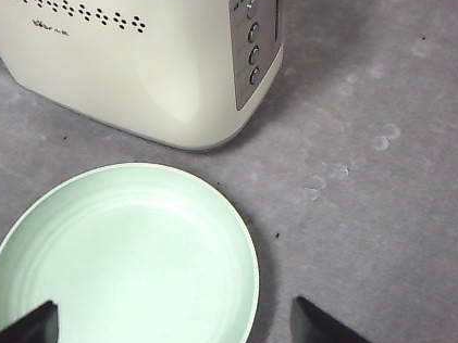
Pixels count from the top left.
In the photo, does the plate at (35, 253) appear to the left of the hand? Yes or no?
yes

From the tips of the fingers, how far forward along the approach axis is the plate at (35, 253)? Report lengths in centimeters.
23.5 centimeters

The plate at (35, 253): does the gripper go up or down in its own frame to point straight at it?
down

